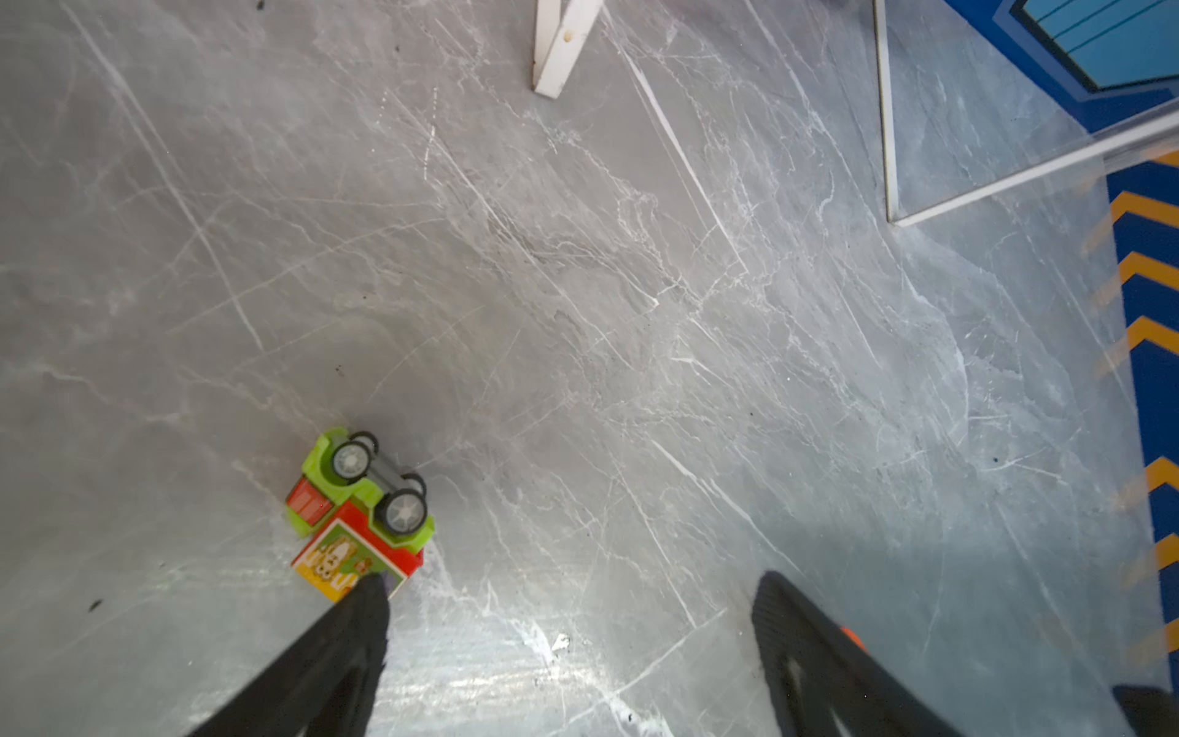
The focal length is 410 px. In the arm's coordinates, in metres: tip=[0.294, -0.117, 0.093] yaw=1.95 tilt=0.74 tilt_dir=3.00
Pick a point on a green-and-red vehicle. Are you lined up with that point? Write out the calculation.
Green-and-red vehicle: pixel (361, 510)
Going straight down, the gripper lands at: (486, 526)
Gap right in the image ≈ -0.046 m
Gap up in the image ≈ 0.013 m
Image right, in the arm's axes = (cos(yaw), sin(yaw)) = (cos(1.95), sin(1.95)) = (-0.370, 0.929)
Image up, in the arm's axes = (-sin(yaw), cos(yaw)) = (-0.929, -0.370)
Move = gap right × image right + gap up × image up = -0.046 × (-0.370, 0.929) + 0.013 × (-0.929, -0.370) = (0.005, -0.048) m
New position = tip + move = (0.294, -0.117) + (0.005, -0.048) = (0.299, -0.165) m
Length of the move = √(0.005² + (-0.048)²) = 0.048 m
Lined up (within 0.02 m)? 0.048 ≥ 0.02, so no
